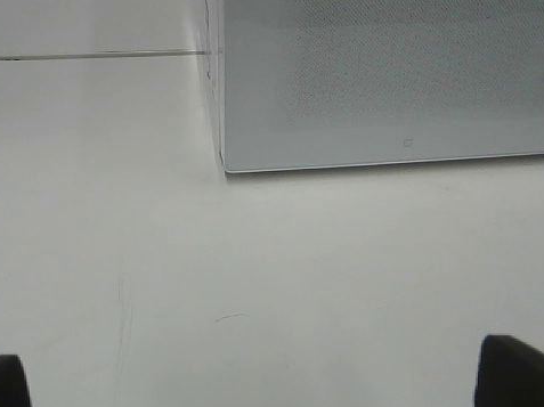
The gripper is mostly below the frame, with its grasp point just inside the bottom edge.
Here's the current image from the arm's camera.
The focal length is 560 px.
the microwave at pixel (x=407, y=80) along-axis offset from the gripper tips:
405mm
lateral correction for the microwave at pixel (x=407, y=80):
Right
